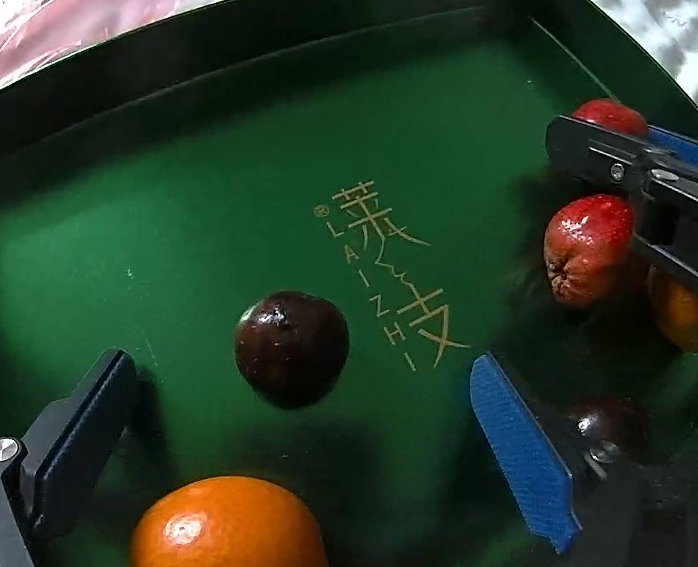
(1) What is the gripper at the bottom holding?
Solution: Nothing, its jaws are open
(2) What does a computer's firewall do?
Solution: Filters network traffic
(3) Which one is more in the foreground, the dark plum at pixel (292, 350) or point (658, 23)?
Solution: dark plum at pixel (292, 350)
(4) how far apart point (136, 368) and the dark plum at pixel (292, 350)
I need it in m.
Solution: 0.048
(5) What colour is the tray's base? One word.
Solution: Green
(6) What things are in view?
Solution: A tray with dark round fruits, red fruits and orange fruits, along with black and blue gripper parts.
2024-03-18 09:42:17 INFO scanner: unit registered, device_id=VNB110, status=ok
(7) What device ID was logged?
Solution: The logged device ID is VNB110.
